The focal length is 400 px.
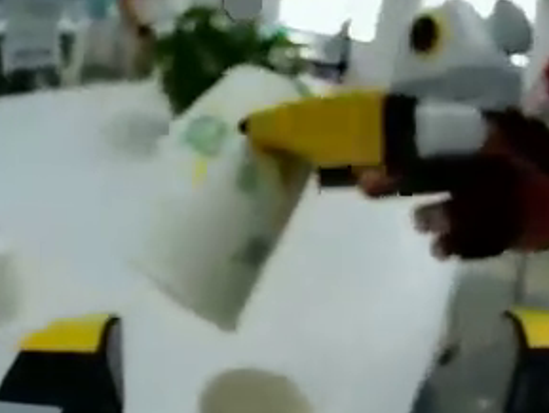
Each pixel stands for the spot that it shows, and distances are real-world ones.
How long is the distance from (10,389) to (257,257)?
89mm

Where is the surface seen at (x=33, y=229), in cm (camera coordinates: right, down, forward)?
(-34.1, 4.4, 50.0)

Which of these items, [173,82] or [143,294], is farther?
[173,82]

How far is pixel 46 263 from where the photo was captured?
450 mm

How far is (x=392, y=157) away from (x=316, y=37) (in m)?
5.801

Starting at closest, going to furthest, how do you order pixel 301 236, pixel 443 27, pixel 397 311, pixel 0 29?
pixel 443 27, pixel 397 311, pixel 301 236, pixel 0 29

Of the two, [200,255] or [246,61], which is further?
[246,61]

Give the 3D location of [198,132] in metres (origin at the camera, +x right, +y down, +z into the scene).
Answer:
(-0.025, -0.024, 0.131)

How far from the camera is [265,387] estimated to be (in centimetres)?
25.0

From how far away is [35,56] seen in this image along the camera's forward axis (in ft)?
7.759

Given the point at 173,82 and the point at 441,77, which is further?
the point at 173,82

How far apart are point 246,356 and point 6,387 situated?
0.349 meters

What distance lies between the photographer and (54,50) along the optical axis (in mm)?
2457

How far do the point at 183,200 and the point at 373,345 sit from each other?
15.13 inches

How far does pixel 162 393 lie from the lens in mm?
339

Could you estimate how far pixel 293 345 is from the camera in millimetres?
427

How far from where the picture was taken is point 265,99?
0.138 m

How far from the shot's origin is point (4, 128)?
773 mm

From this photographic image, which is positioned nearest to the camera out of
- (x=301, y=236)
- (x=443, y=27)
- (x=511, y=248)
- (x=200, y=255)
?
(x=200, y=255)

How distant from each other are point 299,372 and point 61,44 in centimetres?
295.7

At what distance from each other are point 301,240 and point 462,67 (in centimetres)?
45.6

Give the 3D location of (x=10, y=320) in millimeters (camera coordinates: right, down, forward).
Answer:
(-283, 132, 356)

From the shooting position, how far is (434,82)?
0.208 meters
